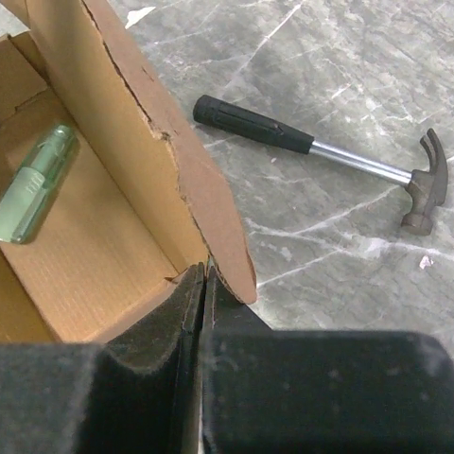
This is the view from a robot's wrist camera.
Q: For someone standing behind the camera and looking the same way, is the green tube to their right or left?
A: Left
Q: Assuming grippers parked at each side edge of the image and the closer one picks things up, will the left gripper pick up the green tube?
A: Yes
